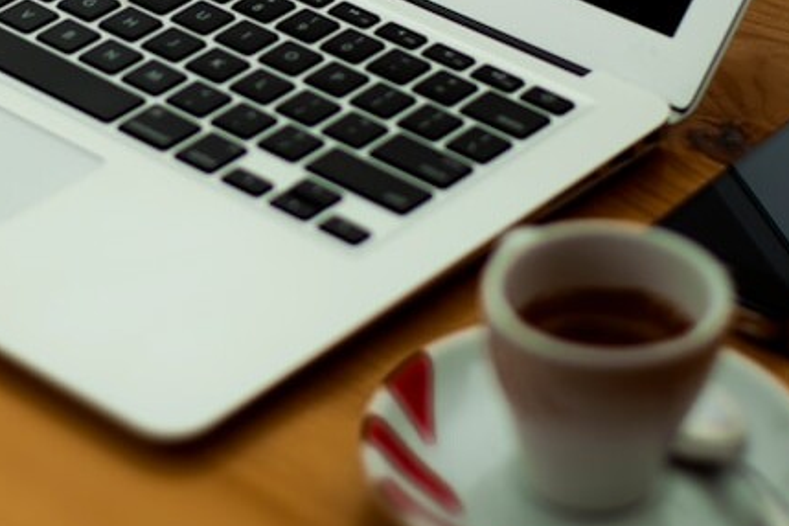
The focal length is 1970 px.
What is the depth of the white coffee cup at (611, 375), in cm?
61.2
